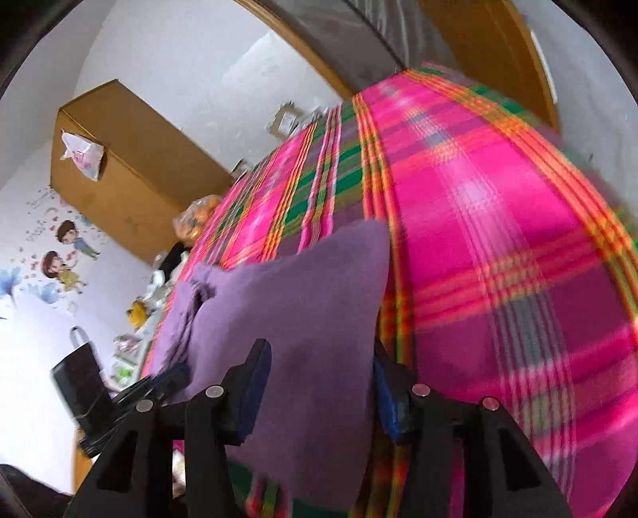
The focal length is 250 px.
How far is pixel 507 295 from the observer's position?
0.090m

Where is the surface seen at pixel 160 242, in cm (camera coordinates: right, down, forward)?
(-106.1, -25.9, 141.1)

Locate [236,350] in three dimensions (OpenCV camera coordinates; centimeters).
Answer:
(-6.3, 5.5, 18.0)

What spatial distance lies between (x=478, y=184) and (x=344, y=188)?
14.2cm

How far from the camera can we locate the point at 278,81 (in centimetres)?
105.3

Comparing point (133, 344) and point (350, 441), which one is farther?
point (133, 344)

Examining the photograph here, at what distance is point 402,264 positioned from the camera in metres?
0.145

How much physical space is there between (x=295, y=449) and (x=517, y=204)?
0.625 ft

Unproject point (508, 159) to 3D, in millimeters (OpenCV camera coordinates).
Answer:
(140, -88, 120)

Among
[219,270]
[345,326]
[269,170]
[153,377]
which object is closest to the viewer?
[345,326]

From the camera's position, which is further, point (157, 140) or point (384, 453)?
point (157, 140)

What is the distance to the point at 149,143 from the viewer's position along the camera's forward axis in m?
1.076

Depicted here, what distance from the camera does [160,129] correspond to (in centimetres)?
115.7

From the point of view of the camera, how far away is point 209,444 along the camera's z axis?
0.169ft

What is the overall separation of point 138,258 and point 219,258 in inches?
69.11

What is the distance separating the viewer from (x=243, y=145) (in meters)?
1.423

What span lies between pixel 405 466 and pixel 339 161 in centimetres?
32.0

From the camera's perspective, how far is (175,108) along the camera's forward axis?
45.39 inches

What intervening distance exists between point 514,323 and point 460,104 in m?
0.261

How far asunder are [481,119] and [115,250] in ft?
7.170

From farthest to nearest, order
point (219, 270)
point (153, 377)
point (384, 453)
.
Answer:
point (219, 270) → point (153, 377) → point (384, 453)

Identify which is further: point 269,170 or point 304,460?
point 269,170

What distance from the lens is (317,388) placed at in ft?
0.398
